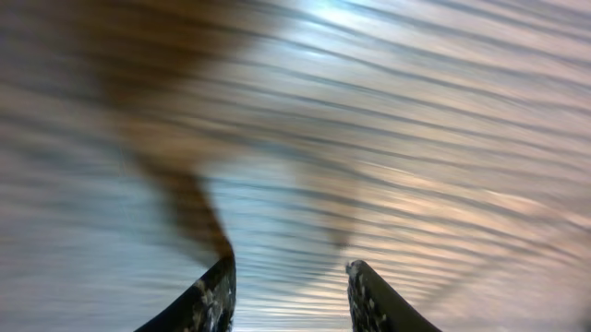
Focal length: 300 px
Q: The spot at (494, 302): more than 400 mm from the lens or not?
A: No.
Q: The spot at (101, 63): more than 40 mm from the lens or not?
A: Yes.
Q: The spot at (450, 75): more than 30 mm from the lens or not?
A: Yes.
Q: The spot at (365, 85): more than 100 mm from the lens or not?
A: No.
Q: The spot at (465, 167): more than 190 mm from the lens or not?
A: No.
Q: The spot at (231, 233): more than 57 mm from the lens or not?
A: Yes.
